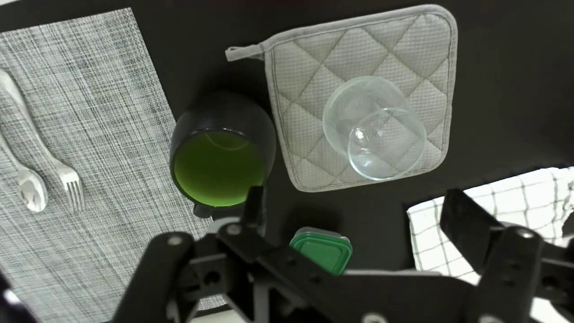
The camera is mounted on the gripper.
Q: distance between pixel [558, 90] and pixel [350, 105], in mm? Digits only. 249
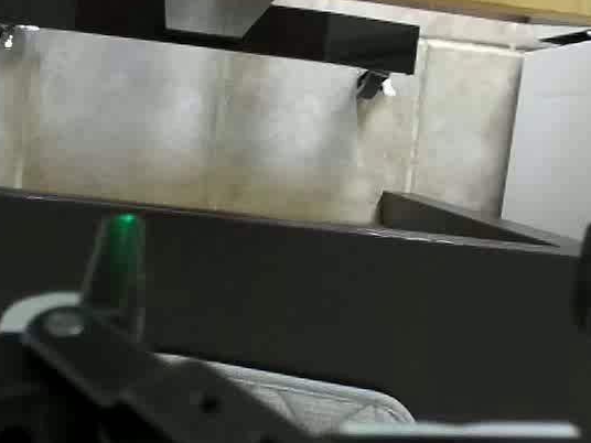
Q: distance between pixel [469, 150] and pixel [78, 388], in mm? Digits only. 1322
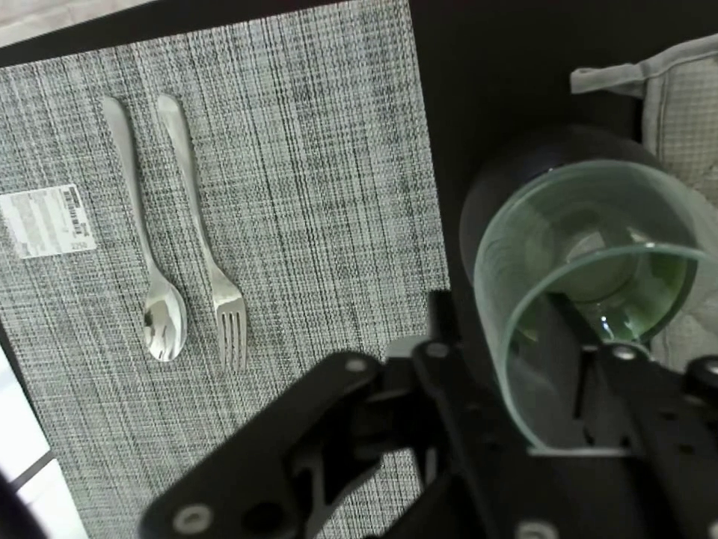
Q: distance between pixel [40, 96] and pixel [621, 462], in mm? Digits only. 394
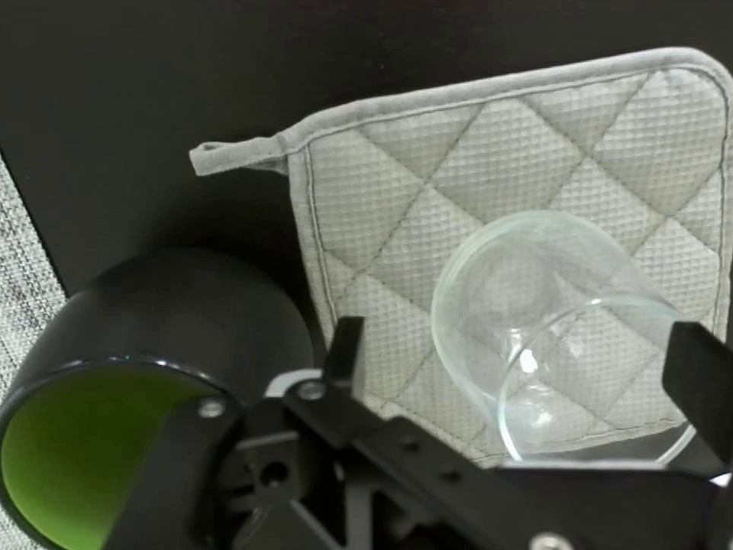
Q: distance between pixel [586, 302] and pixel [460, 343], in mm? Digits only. 68
